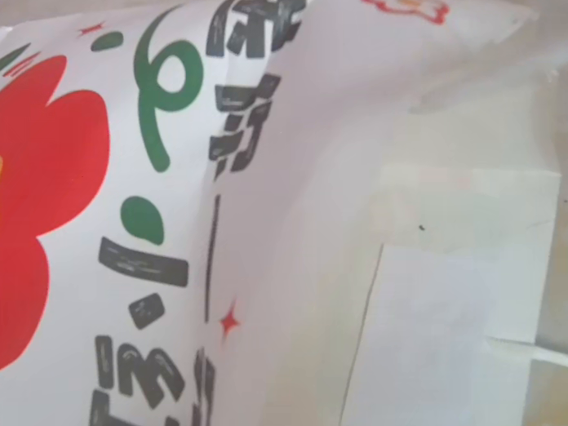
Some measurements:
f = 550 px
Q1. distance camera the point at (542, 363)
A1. Around 224 millimeters.

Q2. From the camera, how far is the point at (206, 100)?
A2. Around 139 millimeters.

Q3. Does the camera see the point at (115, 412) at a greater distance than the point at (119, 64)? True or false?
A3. False.

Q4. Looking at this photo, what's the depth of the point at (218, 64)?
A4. Around 142 millimeters.

